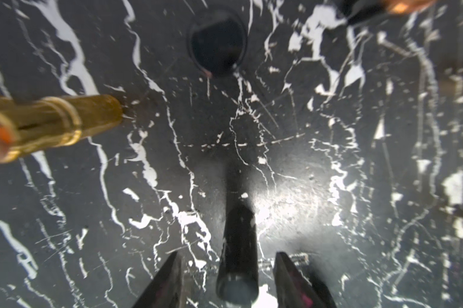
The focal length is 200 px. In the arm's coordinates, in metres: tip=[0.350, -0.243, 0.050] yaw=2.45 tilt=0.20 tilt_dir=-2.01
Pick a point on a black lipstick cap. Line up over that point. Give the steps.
Black lipstick cap: at (239, 264)
Spot straight below the gripper: (231, 263)
Gap right in the image ≈ 0.004 m
Gap up in the image ≈ 0.002 m
Image right, in the arm's axes = (cos(yaw), sin(yaw)) = (cos(2.45), sin(2.45)) = (-0.770, 0.638)
Image up, in the arm's axes = (-sin(yaw), cos(yaw)) = (-0.638, -0.770)
Move = gap right × image right + gap up × image up = 0.004 × (-0.770, 0.638) + 0.002 × (-0.638, -0.770) = (-0.004, 0.001) m
Target = tip + move = (0.350, -0.243) + (-0.004, 0.001) = (0.346, -0.242) m
Length of the move = √((-0.004)² + 0.001²) = 0.004 m
Lined up already (within 0.02 m)? 0.004 < 0.02, so yes
